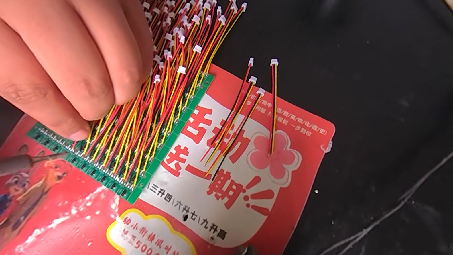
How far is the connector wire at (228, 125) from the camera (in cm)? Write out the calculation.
Edges: (254, 76), (208, 163)
Physical span ≈ 6.9 cm
Apparent span = sqrt((254 - 208)^2 + (163 - 76)^2) = 98 px
Focal length ≈ 200 px
Distance = focal length * physical span / apparent span = 200 * 6.9 / 98 = 14.1 cm
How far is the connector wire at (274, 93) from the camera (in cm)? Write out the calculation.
Edges: (274, 58), (273, 152)
Physical span ≈ 6.8 cm
Apparent span = sqrt((274 - 273)^2 + (152 - 58)^2) = 94 px
Distance = focal length * physical span / apparent span = 200 * 6.8 / 94 = 14.5 cm
